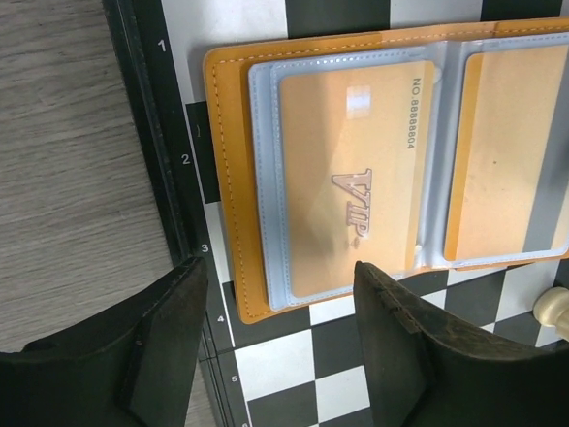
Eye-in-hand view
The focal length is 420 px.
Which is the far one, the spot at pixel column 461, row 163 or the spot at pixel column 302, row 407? The spot at pixel column 302, row 407
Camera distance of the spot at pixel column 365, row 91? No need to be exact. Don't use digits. One hundred thirty-six millimetres
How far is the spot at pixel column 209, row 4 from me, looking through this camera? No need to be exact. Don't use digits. One hundred twenty-one millimetres
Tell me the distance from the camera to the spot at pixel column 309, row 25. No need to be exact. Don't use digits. One hundred thirty-two millimetres
